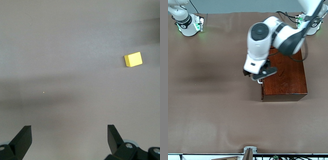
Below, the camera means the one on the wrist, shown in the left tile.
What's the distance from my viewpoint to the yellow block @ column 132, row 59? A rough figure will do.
About 51 cm.
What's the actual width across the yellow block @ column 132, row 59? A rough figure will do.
Best guess: 6 cm.
